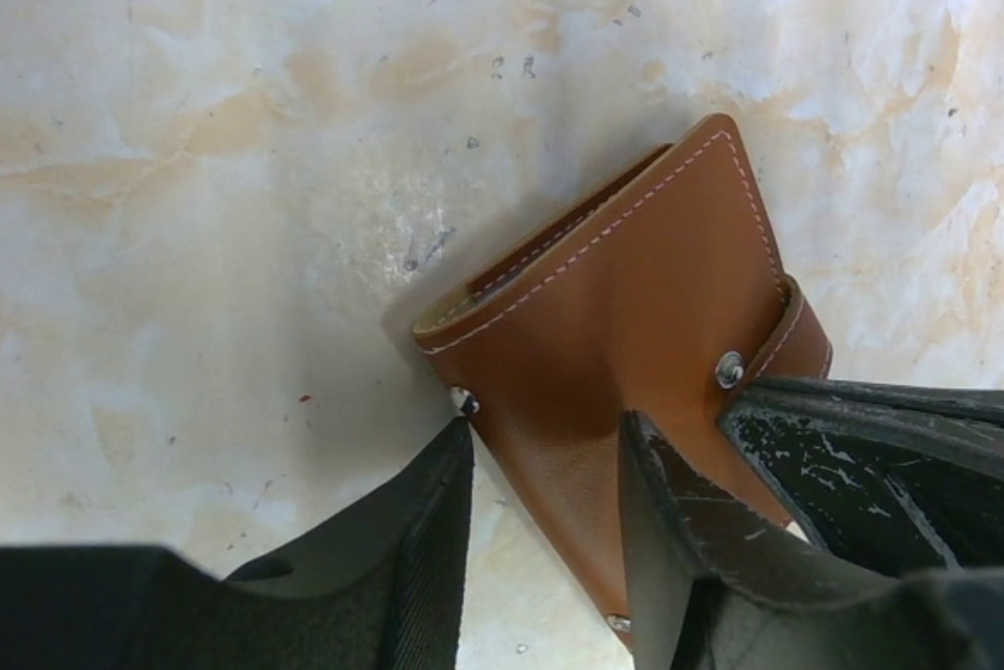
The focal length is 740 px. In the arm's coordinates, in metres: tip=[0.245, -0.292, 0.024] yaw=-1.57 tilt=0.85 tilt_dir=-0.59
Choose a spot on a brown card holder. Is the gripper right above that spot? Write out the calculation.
Brown card holder: at (587, 333)
Going straight down, the gripper lands at: (547, 429)
Error right in the picture ≈ 0.006 m
Error up in the picture ≈ 0.020 m
Picture right, in the arm's axes = (cos(yaw), sin(yaw)) = (cos(-1.57), sin(-1.57)) = (0.001, -1.000)
Picture up, in the arm's axes = (-sin(yaw), cos(yaw)) = (1.000, 0.001)
Move = error right × picture right + error up × picture up = 0.006 × (0.001, -1.000) + 0.020 × (1.000, 0.001) = (0.020, -0.006) m
Goal = tip + move = (0.245, -0.292) + (0.020, -0.006) = (0.265, -0.298) m
Distance to move = √(0.020² + (-0.006)²) = 0.021 m
Lined up (within 0.02 m)? 0.021 ≥ 0.02, so no
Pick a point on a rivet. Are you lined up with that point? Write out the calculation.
Rivet: at (728, 367)
Going straight down, the gripper lands at: (547, 429)
Error right in the picture ≈ 0.042 m
Error up in the picture ≈ 0.009 m
Picture right, in the arm's axes = (cos(yaw), sin(yaw)) = (cos(-1.57), sin(-1.57)) = (0.001, -1.000)
Picture up, in the arm's axes = (-sin(yaw), cos(yaw)) = (1.000, 0.001)
Move = error right × picture right + error up × picture up = 0.042 × (0.001, -1.000) + 0.009 × (1.000, 0.001) = (0.009, -0.042) m
Goal = tip + move = (0.245, -0.292) + (0.009, -0.042) = (0.254, -0.334) m
Distance to move = √(0.009² + (-0.042)²) = 0.043 m
Lined up (within 0.02 m)? 0.043 ≥ 0.02, so no
